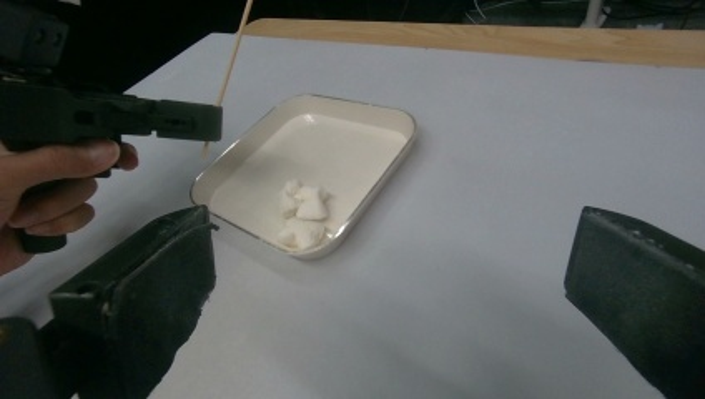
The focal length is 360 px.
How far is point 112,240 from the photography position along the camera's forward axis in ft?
0.998

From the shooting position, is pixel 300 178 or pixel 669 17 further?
pixel 669 17

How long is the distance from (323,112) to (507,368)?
0.846 ft

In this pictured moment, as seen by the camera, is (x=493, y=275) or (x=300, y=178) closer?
(x=493, y=275)

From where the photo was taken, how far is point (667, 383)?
65mm

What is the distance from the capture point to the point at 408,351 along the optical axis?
0.606ft

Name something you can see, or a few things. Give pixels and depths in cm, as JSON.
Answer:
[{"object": "tray", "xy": [391, 167], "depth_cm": 25.2}, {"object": "lumps", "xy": [303, 210], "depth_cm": 25.0}]

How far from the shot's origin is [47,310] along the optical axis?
269mm

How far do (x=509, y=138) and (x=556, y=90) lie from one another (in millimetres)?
69

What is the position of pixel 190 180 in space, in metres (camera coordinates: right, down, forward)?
(-0.149, -0.017, 0.333)

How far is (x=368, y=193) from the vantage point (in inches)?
9.39

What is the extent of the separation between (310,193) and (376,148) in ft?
0.237

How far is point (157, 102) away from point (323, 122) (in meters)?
0.149

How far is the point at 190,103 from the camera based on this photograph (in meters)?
0.231

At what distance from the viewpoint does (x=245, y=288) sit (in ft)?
0.776

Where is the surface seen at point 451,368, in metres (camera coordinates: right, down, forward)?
(0.048, 0.082, 0.174)

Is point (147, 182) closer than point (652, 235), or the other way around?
point (652, 235)

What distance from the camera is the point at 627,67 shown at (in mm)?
287
